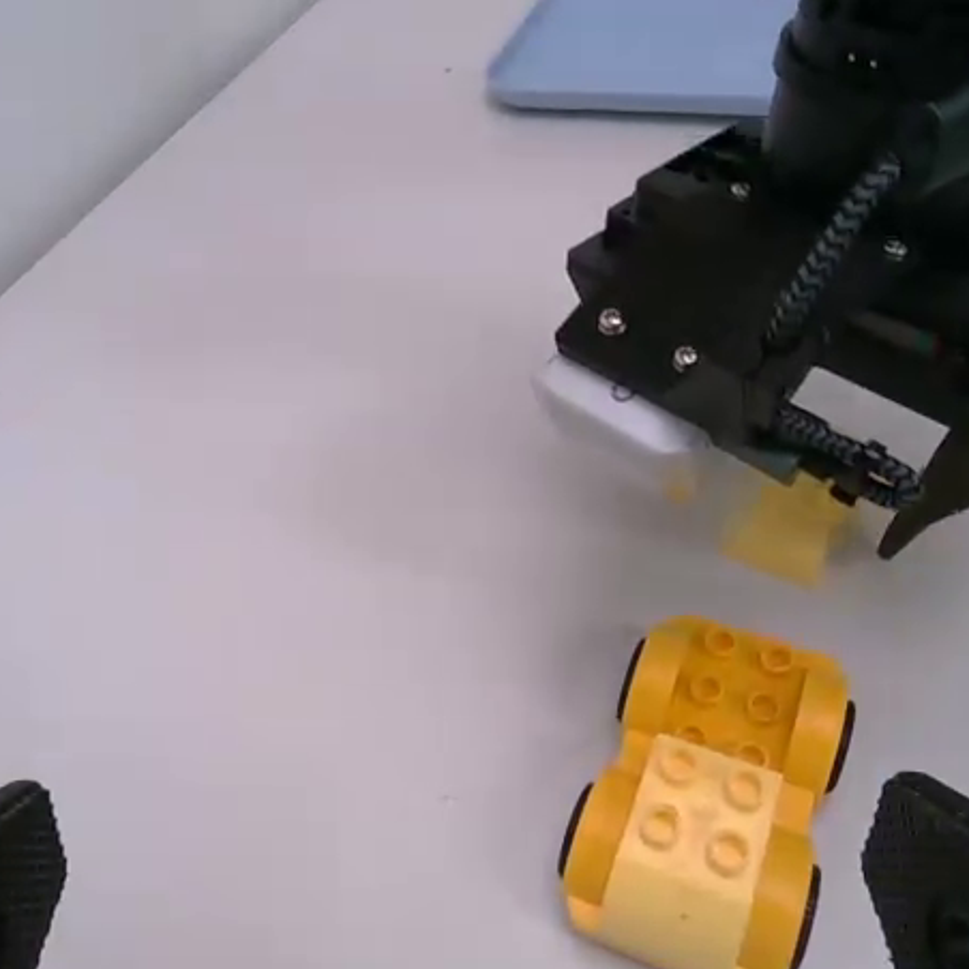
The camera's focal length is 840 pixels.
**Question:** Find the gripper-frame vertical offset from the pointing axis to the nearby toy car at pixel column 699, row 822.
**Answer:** 7.8cm down

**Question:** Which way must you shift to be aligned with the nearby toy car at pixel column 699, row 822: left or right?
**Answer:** Right

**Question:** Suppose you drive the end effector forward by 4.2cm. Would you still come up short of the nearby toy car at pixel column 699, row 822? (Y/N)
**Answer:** Y

